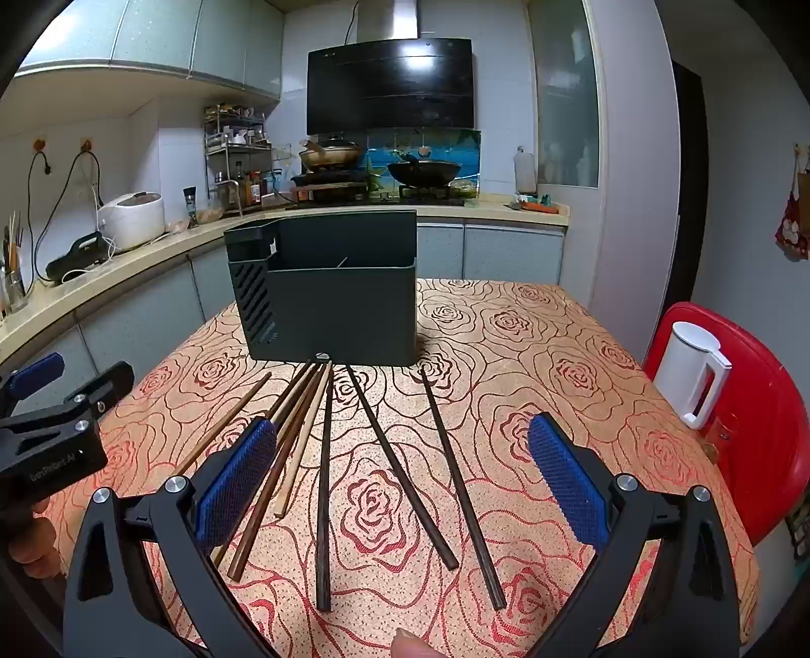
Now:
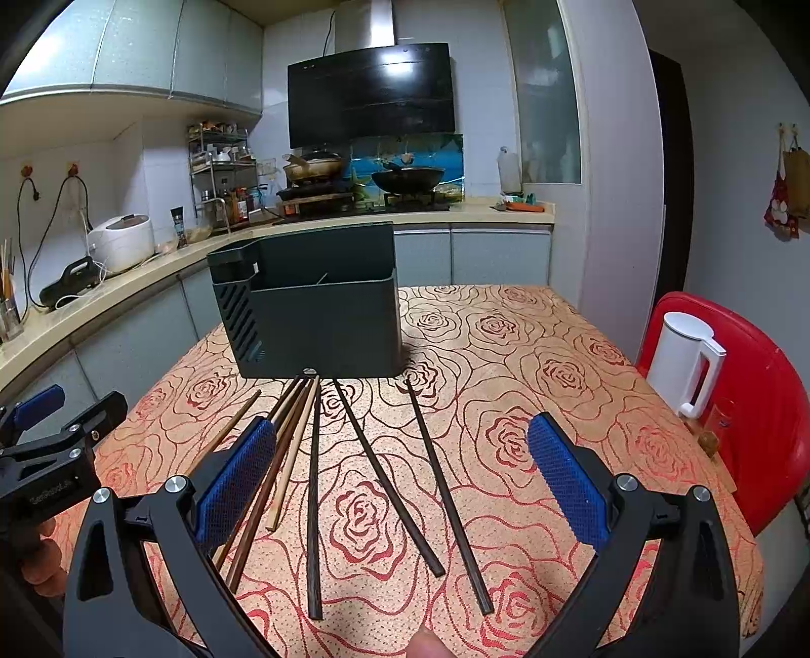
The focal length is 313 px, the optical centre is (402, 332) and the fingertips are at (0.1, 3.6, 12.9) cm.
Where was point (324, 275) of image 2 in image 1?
[344, 259]
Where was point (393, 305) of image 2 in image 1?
[413, 294]
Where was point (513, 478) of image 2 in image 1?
[527, 473]
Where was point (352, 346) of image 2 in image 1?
[368, 333]
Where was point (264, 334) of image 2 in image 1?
[278, 315]
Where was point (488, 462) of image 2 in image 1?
[502, 457]
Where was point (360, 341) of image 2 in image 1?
[377, 328]
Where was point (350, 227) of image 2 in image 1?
[372, 213]
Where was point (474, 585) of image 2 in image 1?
[487, 579]
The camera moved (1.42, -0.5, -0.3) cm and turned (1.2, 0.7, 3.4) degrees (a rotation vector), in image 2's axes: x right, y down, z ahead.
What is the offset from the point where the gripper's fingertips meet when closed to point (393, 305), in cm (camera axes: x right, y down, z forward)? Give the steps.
In image 1: (413, 294)
Lens distortion: too large to triangulate
Depth: about 31.4 cm
Right of the camera = (x - centre x) * depth / focal length = (393 - 402) * 31.4 / 313 = -0.9 cm
Down from the camera = (y - centre y) * depth / focal length = (305 - 332) * 31.4 / 313 = -2.7 cm
From the fingertips = (right, down, depth) - fingertips = (-0.9, -2.7, 31.4) - (0.1, 3.6, 12.9) = (-1.0, -6.3, 18.5) cm
Between the fingers? no
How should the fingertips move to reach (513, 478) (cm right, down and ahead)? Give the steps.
In image 1: (527, 473)
Lens distortion: too large to triangulate
Depth: about 21.1 cm
Right of the camera: about 8.6 cm
Down from the camera: about 11.2 cm
From the fingertips = (right, down, depth) - fingertips = (8.6, 11.2, 21.1) - (0.1, 3.6, 12.9) = (8.5, 7.6, 8.2) cm
Between the fingers? no
